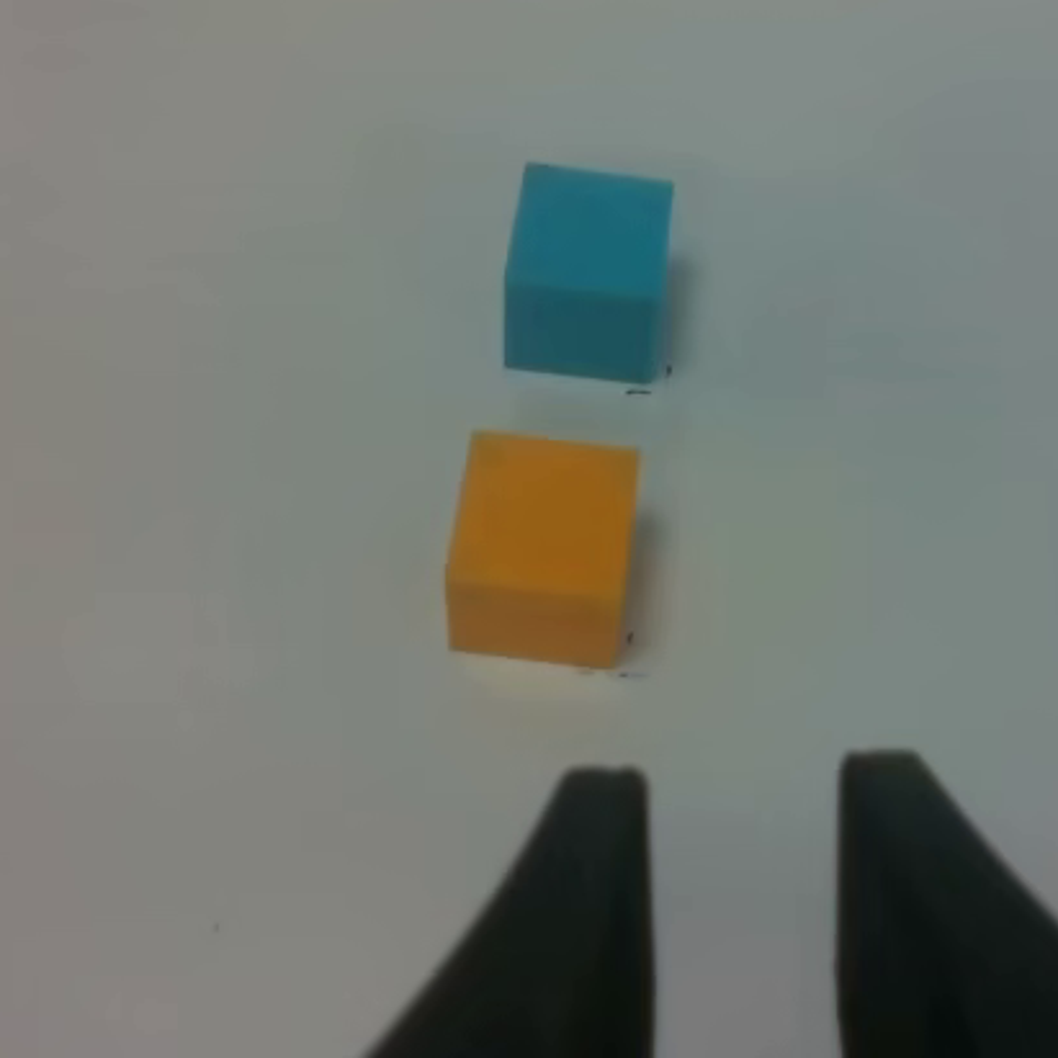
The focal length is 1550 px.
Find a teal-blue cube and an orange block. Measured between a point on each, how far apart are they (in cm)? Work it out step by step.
Teal-blue cube: at (588, 235), depth ≈ 40.0 cm
Orange block: at (544, 518), depth ≈ 35.5 cm
Difference in the image plane ≈ 7.2 cm
Depth difference = 40.0 − 35.5 = 4.5 cm
Total distance = √(difference in the image plane² + depth difference²) = √(7.2² + 4.5²) = 8.5 cm
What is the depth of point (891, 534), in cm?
40.1
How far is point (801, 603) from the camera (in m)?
0.388
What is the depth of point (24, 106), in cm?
46.8
